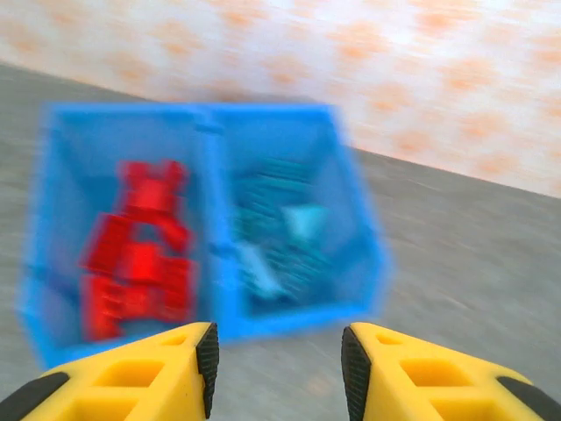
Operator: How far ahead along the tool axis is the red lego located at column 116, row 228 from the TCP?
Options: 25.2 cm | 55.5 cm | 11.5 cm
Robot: 25.2 cm
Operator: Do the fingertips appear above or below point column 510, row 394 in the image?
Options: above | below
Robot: above
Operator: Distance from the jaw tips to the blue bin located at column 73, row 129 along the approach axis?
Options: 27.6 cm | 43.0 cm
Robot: 27.6 cm
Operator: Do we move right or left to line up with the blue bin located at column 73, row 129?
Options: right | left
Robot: left
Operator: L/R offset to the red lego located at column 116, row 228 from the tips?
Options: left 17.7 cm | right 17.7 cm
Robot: left 17.7 cm
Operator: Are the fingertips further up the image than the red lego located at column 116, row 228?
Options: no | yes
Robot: no
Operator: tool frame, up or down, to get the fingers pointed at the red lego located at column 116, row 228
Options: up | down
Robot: down
